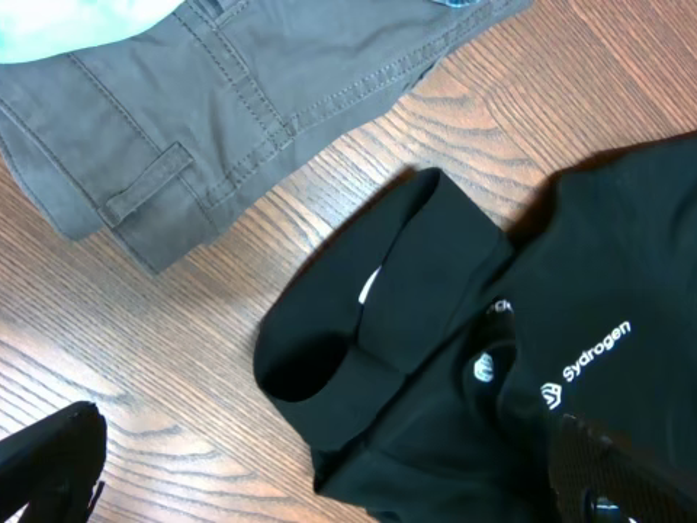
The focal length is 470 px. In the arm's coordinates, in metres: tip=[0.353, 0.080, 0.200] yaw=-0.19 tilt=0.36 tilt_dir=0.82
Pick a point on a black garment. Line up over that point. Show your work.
Black garment: pixel (641, 288)
Spot straight below the gripper: (265, 265)
Gap right in the image ≈ 0.272 m
Gap up in the image ≈ -0.021 m
Image right, in the arm's axes = (cos(yaw), sin(yaw)) = (cos(-0.19), sin(-0.19)) = (0.982, -0.189)
Image up, in the arm's axes = (-sin(yaw), cos(yaw)) = (0.189, 0.982)
Move = gap right × image right + gap up × image up = 0.272 × (0.982, -0.189) + (-0.021) × (0.189, 0.982) = (0.263, -0.072) m
Target = tip + move = (0.353, 0.080) + (0.263, -0.072) = (0.616, 0.008) m
Length of the move = √(0.263² + (-0.072)²) = 0.273 m
Lined up to begin with (within 0.02 m)? 0.273 ≥ 0.02, so no
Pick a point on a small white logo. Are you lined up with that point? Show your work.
Small white logo: pixel (551, 390)
Spot straight below the gripper: (265, 265)
Gap right in the image ≈ 0.201 m
Gap up in the image ≈ -0.092 m
Image right, in the arm's axes = (cos(yaw), sin(yaw)) = (cos(-0.19), sin(-0.19)) = (0.982, -0.189)
Image up, in the arm's axes = (-sin(yaw), cos(yaw)) = (0.189, 0.982)
Move = gap right × image right + gap up × image up = 0.201 × (0.982, -0.189) + (-0.092) × (0.189, 0.982) = (0.180, -0.128) m
Target = tip + move = (0.353, 0.080) + (0.180, -0.128) = (0.533, -0.048) m
Length of the move = √(0.180² + (-0.128)²) = 0.221 m
Lined up (within 0.02 m)? 0.221 ≥ 0.02, so no
